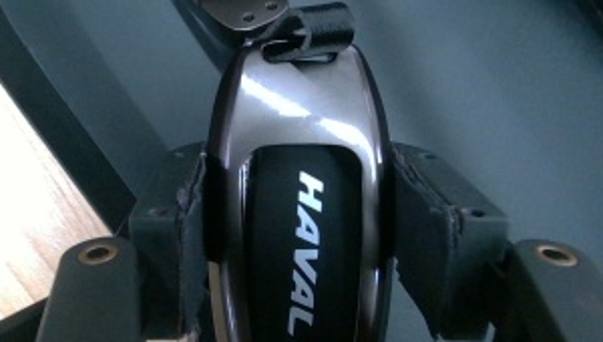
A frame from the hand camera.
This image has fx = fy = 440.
lens-to-point (x=238, y=141) distance ... 88 millimeters
distance point (x=254, y=220) to point (x=41, y=69) ... 89 millimeters
point (x=143, y=180) depth ... 131 millimeters
depth at point (x=254, y=220) ... 89 millimeters
point (x=41, y=69) to point (x=314, y=312) depth separation ... 35 millimeters
point (x=457, y=248) depth (from camera) ... 73 millimeters
